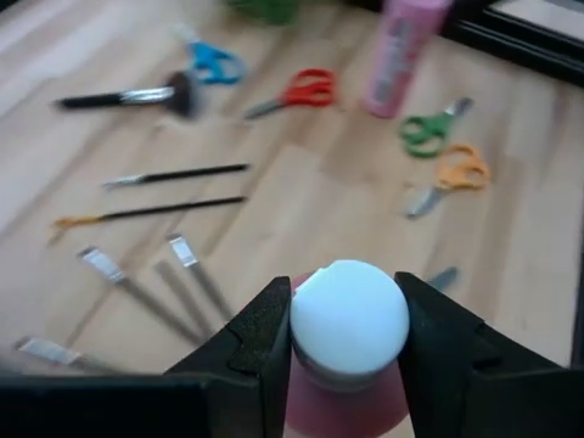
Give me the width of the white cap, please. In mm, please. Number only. 28
